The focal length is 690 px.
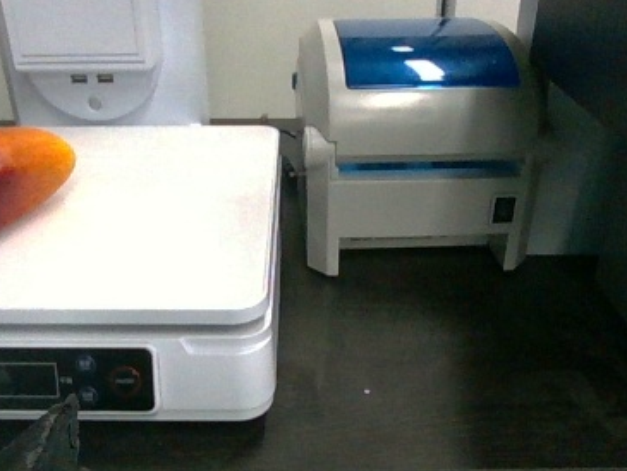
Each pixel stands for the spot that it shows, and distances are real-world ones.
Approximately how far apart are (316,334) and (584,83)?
23.6cm

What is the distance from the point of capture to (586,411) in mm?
421

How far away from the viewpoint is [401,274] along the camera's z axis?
1.825 ft

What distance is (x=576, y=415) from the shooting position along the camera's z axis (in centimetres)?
41.8

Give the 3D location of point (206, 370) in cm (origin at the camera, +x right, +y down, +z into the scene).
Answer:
(-5.7, 7.2, 36.6)

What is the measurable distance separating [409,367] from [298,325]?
3.40 inches

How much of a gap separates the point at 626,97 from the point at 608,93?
2.9 cm

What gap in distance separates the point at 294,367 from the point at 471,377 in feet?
0.376

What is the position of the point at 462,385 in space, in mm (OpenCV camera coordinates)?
(95, 96, 441)

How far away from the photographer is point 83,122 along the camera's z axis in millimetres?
665

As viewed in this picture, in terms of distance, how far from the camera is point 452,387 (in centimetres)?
43.9

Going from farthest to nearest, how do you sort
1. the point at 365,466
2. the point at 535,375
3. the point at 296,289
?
the point at 296,289, the point at 535,375, the point at 365,466

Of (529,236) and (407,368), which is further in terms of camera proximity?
(529,236)

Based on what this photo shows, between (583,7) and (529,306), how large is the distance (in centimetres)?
20.9

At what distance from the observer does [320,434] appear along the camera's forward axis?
0.402 meters

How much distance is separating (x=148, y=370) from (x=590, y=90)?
0.307 metres

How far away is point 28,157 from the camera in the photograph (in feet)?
1.360

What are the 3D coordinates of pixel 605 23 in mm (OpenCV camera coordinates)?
(161, -117, 394)

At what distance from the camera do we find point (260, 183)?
0.495 meters

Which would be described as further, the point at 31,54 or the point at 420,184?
the point at 31,54

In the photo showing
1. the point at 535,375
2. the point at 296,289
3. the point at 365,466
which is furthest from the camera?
the point at 296,289

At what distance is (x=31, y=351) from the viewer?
0.353 m
